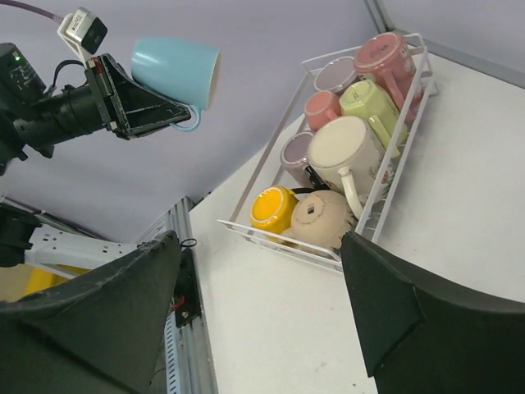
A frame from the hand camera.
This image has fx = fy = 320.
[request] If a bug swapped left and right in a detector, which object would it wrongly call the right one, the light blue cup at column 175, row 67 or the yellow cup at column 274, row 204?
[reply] the light blue cup
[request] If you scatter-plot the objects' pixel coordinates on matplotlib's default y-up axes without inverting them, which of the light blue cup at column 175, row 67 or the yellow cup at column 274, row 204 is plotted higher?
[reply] the yellow cup
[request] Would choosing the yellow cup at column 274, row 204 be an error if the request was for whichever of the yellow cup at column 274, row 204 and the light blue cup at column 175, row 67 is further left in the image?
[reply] yes
